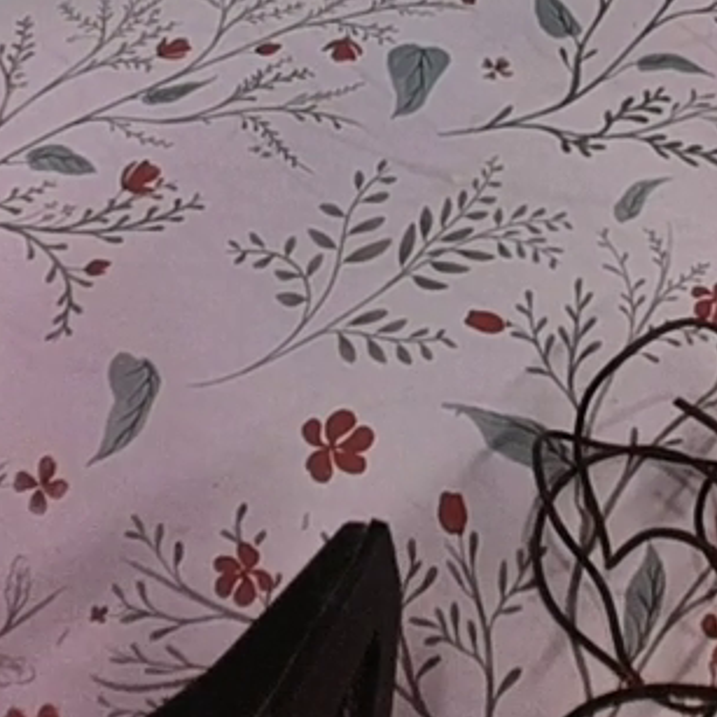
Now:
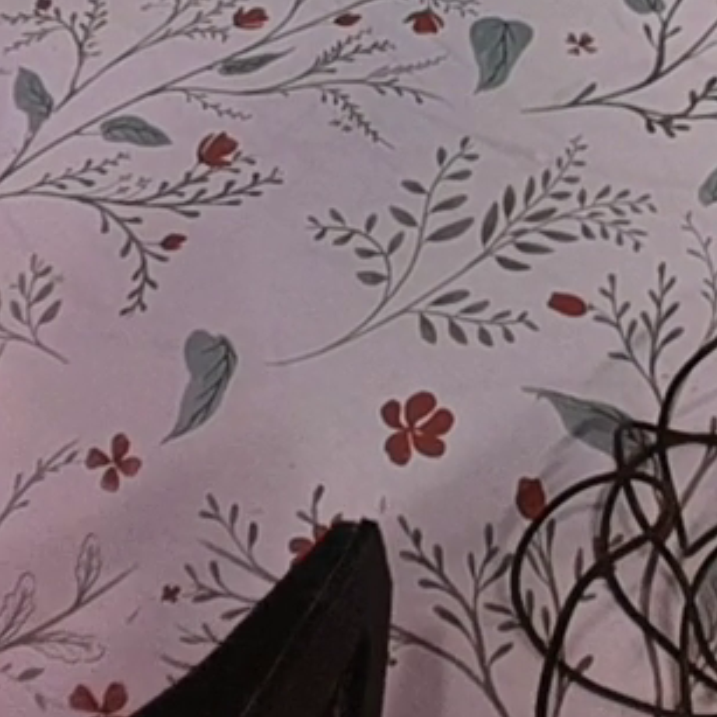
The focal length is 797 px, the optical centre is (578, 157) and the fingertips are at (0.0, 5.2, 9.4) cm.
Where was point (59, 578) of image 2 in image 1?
out of view
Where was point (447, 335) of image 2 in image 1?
[365, 353]
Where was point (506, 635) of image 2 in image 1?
[433, 648]
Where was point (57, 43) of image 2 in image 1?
out of view
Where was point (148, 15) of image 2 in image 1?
[74, 46]
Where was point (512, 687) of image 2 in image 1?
[441, 701]
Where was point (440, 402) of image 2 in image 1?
[360, 420]
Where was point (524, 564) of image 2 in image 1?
[448, 577]
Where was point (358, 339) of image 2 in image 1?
[278, 360]
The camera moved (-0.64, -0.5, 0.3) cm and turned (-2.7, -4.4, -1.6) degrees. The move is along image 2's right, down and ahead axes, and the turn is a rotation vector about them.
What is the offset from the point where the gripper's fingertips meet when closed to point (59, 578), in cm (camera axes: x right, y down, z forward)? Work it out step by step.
Same point in image 1: out of view, so can't triangulate
Estimated depth ≈ 12.5 cm
Right of the camera ≈ -10.8 cm
Down from the camera ≈ 8.7 cm
From the fingertips = (right, down, depth) − fingertips = (-10.8, 8.7, 12.5) − (0.0, 5.2, 9.4) = (-10.8, 3.5, 3.1) cm
Between the fingers? no
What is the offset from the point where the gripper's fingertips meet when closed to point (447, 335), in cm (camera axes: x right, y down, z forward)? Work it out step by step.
Same point in image 1: (365, 353)
Lens distortion: too large to triangulate
Estimated depth ≈ 18.0 cm
Right of the camera = (x − centre x) × depth ÷ focal length = (447 − 578) × 18.0 ÷ 797 = -3.0 cm
Down from the camera = (y − centre y) × depth ÷ focal length = (335 − 157) × 18.0 ÷ 797 = 4.0 cm
From the fingertips = (right, down, depth) − fingertips = (-3.0, 4.0, 18.0) − (0.0, 5.2, 9.4) = (-3.0, -1.2, 8.6) cm
Between the fingers? no
